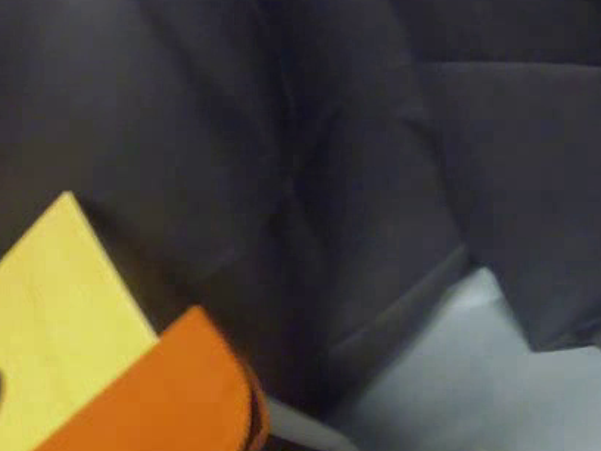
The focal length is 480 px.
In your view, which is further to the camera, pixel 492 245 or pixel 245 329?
pixel 492 245

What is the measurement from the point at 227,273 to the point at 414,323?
442mm

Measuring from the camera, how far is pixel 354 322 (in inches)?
27.55

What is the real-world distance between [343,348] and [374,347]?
0.082 metres

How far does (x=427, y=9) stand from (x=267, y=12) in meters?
0.159

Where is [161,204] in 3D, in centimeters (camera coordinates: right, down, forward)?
(-12.9, -2.4, 42.6)

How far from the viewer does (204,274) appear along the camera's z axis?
491mm

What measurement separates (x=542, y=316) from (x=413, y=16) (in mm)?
575

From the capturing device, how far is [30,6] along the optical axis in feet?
0.925

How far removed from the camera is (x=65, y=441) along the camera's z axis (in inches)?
6.93

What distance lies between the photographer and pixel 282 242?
1.750ft

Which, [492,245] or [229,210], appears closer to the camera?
[229,210]

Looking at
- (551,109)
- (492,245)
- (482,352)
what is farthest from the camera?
(482,352)

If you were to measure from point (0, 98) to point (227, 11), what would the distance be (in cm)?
21.1

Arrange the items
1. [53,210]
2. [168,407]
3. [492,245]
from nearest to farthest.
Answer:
[168,407] < [53,210] < [492,245]

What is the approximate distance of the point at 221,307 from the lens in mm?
526

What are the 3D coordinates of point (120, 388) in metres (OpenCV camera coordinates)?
(-0.079, 0.082, 0.186)

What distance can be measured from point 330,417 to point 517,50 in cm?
78.0

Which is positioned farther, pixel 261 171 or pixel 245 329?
pixel 245 329

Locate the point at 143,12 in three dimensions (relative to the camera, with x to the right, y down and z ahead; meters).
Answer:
(-0.123, -0.204, 0.340)

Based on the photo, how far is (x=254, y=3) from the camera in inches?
15.29

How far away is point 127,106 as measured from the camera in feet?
1.211

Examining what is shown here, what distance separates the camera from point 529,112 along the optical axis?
0.456 meters
